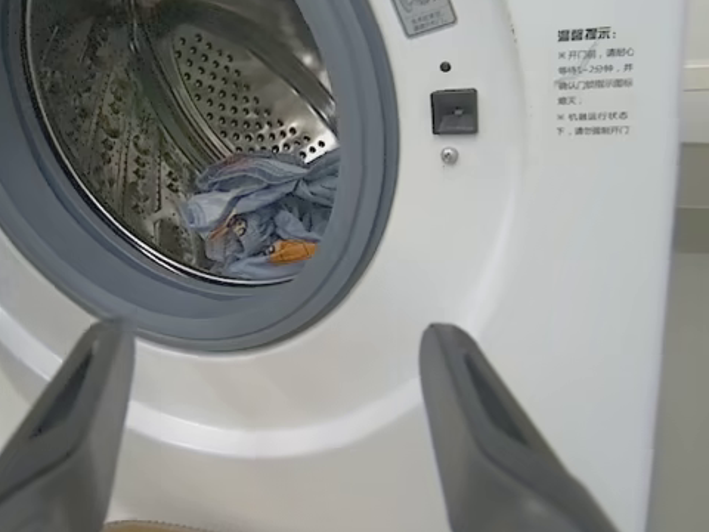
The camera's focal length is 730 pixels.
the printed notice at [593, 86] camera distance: 29.8 centimeters.
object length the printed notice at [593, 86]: 4.5 centimeters.
